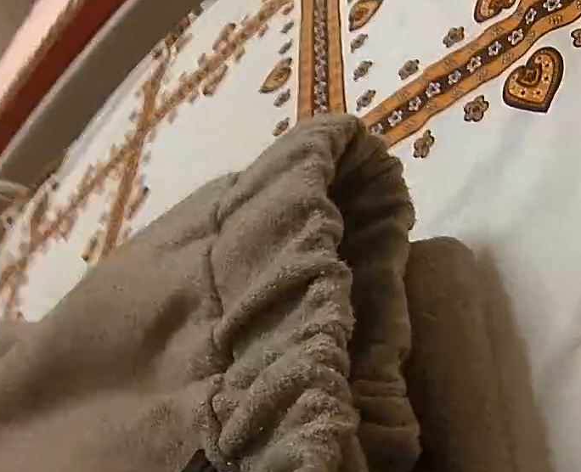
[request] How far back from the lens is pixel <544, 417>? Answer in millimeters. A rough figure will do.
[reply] 144mm.
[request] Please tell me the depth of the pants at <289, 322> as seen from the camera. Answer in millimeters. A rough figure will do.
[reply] 126mm.
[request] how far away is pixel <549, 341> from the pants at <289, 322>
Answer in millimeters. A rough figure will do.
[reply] 76mm.
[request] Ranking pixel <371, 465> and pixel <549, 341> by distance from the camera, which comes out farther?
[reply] Pixel <549, 341>.
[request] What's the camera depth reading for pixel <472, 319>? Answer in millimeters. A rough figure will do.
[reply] 149mm.
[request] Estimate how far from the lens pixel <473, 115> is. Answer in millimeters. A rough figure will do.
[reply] 222mm.
